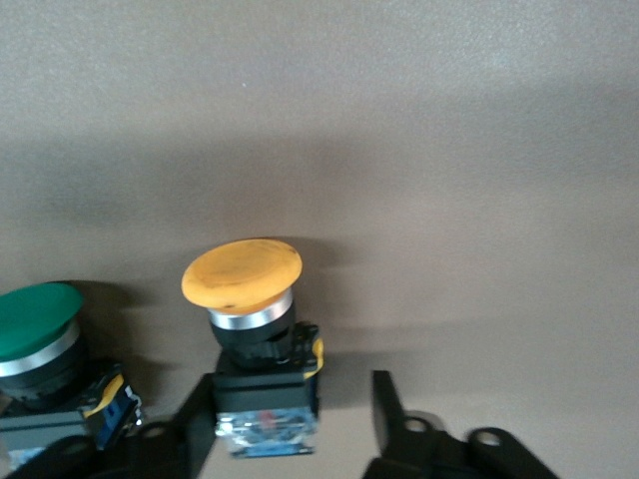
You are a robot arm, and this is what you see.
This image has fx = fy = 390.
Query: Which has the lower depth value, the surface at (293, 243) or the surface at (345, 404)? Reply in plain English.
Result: The surface at (293, 243), I think.
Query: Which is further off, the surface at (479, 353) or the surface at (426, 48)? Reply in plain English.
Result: That's the surface at (479, 353).
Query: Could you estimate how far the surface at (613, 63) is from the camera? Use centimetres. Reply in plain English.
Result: 11.9 centimetres from the camera.
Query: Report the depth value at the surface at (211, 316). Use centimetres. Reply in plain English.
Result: It's 12.3 centimetres away.
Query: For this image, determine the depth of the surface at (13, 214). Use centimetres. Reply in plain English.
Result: I'd estimate 14.0 centimetres.
